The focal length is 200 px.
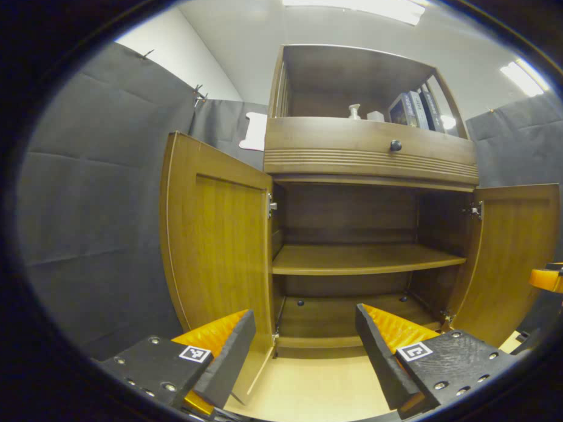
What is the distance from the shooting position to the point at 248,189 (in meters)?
0.162

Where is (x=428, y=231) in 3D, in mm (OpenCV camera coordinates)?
(309, 48, 324)

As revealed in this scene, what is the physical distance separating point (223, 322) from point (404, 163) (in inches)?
9.65

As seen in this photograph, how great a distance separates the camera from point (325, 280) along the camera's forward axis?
16.16 inches

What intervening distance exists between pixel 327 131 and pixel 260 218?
132mm

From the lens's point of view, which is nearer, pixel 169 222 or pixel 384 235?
pixel 169 222

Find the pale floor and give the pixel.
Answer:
(316, 389)

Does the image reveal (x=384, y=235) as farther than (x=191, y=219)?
Yes

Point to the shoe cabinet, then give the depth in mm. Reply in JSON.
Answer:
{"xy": [367, 155], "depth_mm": 192}

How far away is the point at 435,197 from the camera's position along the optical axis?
30.3 cm

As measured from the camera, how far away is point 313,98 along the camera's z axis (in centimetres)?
37.3

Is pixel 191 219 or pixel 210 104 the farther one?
pixel 210 104

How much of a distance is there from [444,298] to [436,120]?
37.1 centimetres

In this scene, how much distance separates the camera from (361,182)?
197 mm

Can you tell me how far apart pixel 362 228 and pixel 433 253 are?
6.64 inches

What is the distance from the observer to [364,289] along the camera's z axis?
40.1 cm

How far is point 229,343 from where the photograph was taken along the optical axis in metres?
0.081

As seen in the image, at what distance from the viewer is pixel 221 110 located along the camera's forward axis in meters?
0.543

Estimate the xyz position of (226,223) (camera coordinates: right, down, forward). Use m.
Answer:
(-0.038, 0.010, 0.129)
